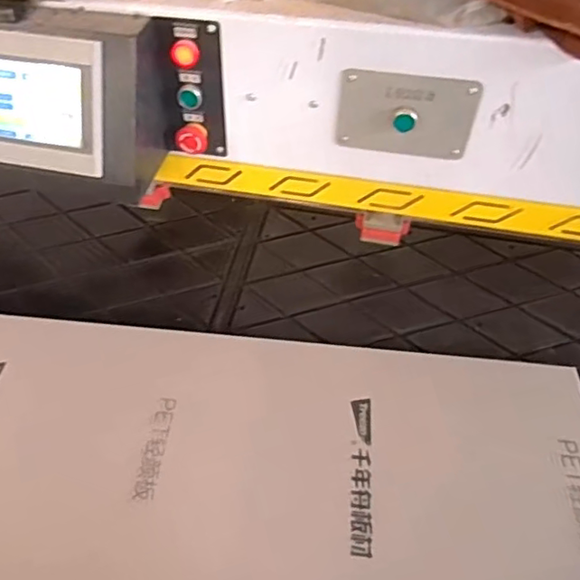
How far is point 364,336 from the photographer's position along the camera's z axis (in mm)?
933

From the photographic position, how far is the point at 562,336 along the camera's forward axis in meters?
0.944

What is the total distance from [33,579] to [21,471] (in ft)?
0.450

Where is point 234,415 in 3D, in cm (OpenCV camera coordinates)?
(-7.9, 17.4, 80.8)

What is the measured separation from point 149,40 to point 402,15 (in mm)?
277

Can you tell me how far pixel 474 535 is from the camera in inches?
28.92

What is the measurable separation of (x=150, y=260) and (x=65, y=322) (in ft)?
0.637

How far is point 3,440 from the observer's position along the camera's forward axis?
30.40 inches

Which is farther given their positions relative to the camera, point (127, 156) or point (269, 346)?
point (269, 346)

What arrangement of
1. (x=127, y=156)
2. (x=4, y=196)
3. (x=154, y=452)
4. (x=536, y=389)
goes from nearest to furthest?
1. (x=127, y=156)
2. (x=154, y=452)
3. (x=536, y=389)
4. (x=4, y=196)

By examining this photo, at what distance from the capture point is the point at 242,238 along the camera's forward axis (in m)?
1.090

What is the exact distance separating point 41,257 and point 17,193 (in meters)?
0.214

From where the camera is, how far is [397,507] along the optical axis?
74.5 cm

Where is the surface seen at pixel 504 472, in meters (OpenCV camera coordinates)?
(0.277, 0.237, 0.783)

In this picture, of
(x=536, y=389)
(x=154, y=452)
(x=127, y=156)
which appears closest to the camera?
(x=127, y=156)

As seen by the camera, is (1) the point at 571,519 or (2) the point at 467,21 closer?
(2) the point at 467,21

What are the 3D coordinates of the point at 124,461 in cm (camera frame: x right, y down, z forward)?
(-22.0, 22.6, 75.8)

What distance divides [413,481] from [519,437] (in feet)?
0.532

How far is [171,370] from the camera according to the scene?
86.2 cm

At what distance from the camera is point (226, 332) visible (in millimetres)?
943

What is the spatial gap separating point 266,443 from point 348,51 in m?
0.493

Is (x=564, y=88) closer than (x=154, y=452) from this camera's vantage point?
Yes

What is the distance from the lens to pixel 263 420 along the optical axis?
2.628ft
